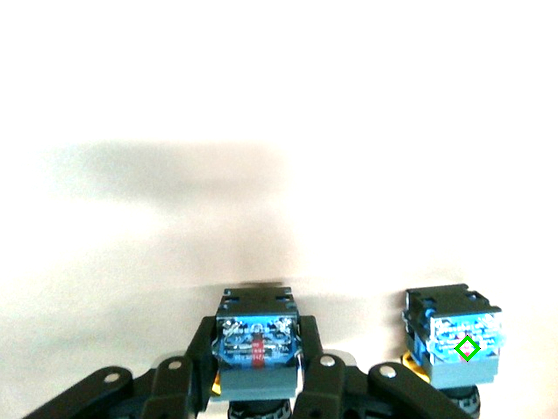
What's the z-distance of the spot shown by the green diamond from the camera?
The depth at the spot shown by the green diamond is 15.1 cm.
